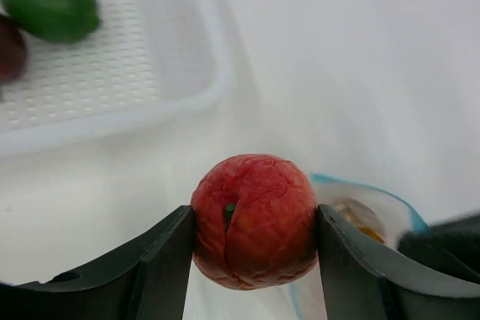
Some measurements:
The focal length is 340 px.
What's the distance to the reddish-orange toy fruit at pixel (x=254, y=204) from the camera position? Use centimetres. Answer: It's about 13.2 cm away.
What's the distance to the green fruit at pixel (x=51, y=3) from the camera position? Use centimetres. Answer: It's about 27.9 cm away.
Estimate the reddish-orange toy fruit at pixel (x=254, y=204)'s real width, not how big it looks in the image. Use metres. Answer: roughly 0.049 m
